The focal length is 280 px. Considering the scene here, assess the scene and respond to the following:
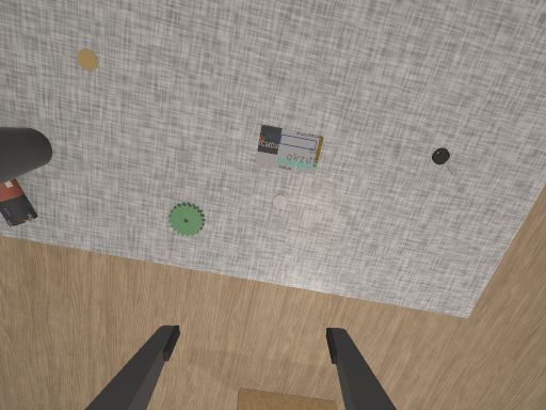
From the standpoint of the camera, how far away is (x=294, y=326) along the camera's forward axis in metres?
1.327

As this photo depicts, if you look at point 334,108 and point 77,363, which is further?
point 77,363

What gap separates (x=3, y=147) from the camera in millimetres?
299

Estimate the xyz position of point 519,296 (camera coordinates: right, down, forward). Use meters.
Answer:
(1.153, 0.426, 1.293)

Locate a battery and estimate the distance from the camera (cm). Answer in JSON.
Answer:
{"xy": [15, 204], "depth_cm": 37.3}

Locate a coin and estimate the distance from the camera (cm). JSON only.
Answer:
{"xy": [279, 201], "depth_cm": 40.5}

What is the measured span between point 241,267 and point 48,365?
5.205 ft

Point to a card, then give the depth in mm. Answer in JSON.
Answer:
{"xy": [289, 150], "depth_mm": 381}

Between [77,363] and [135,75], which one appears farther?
[77,363]

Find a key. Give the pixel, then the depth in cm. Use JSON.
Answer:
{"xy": [444, 159], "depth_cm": 38.8}

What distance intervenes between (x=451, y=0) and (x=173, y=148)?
387mm

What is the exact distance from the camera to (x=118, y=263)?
118.9 cm

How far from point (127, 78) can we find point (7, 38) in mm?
140

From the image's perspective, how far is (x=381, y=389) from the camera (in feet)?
0.324

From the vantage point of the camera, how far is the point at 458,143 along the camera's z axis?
15.10 inches

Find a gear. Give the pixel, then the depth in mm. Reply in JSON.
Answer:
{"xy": [181, 218], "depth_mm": 404}

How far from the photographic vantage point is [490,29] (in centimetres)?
33.7

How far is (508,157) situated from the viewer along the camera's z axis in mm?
392

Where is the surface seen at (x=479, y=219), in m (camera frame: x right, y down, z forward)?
(0.316, 0.022, 0.424)

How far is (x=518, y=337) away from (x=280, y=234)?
65.51 inches

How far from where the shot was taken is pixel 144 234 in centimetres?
42.2

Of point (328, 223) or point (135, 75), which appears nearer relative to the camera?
point (135, 75)
